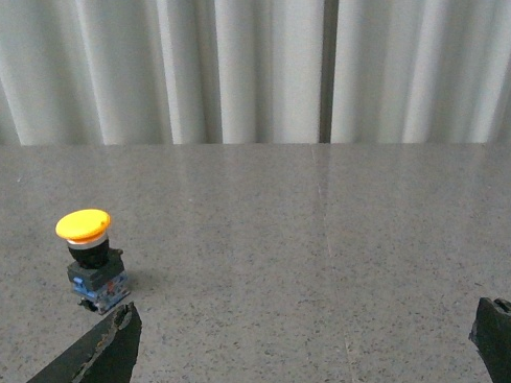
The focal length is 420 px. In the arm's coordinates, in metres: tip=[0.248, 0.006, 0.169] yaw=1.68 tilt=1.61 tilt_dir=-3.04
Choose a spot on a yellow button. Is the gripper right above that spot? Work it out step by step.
Yellow button: pixel (90, 261)
Where the gripper would land: below the image
Error right in the image ≈ -0.138 m
Error up in the image ≈ 0.180 m
Image right, in the arm's axes = (cos(yaw), sin(yaw)) = (cos(1.68), sin(1.68)) = (-0.109, 0.994)
Image up, in the arm's axes = (-sin(yaw), cos(yaw)) = (-0.994, -0.109)
Move = error right × image right + error up × image up = -0.138 × (-0.109, 0.994) + 0.180 × (-0.994, -0.109) = (-0.164, -0.157) m
Target = tip + move = (0.248, 0.006) + (-0.164, -0.157) = (0.084, -0.151) m
Length of the move = √((-0.164)² + (-0.157)²) = 0.227 m
Lined up (within 0.02 m)? 0.227 ≥ 0.02, so no
